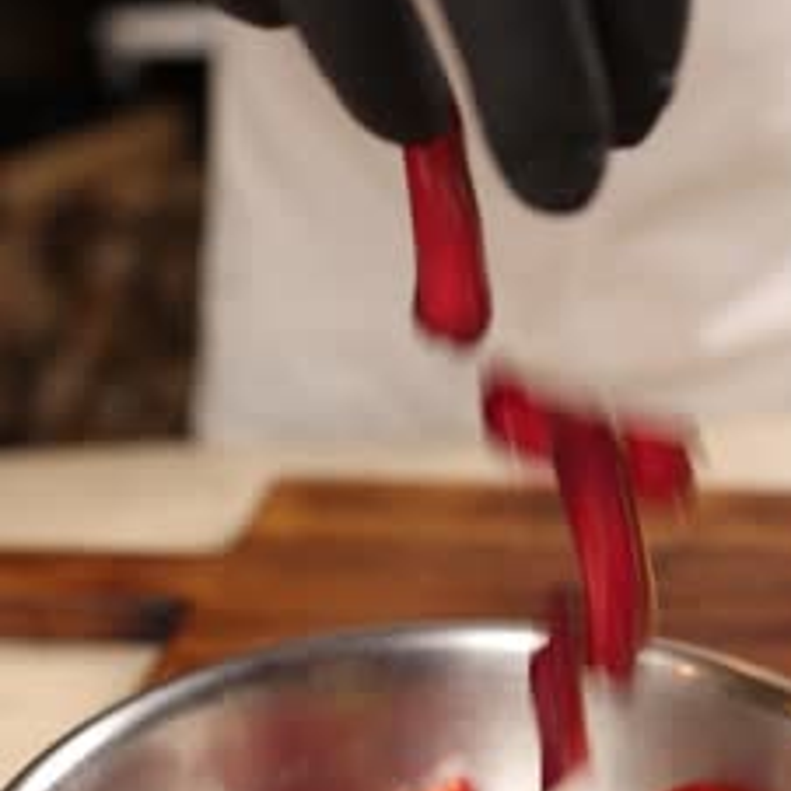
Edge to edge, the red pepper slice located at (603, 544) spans 15 millimeters.
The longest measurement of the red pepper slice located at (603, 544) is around 61 millimeters.
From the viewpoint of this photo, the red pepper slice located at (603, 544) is 811 millimeters away.
